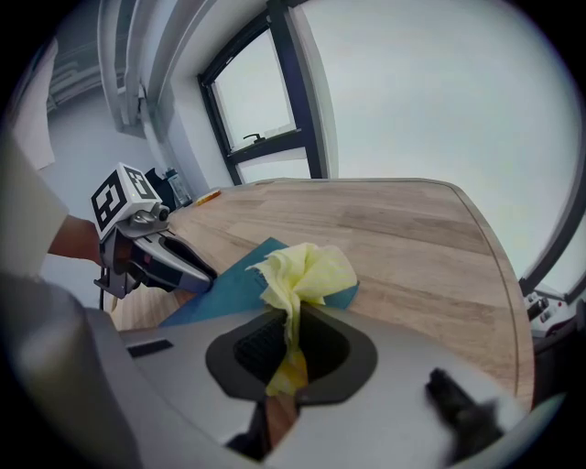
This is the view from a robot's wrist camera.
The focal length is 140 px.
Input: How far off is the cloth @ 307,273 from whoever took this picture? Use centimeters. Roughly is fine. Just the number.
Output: 11
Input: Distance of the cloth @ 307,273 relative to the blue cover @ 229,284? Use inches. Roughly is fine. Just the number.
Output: 4
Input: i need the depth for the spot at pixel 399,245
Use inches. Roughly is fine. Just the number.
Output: 6
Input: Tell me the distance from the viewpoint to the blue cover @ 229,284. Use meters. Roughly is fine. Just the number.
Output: 0.16
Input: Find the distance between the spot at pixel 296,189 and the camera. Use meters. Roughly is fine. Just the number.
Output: 0.41
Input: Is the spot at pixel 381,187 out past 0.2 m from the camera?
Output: Yes.
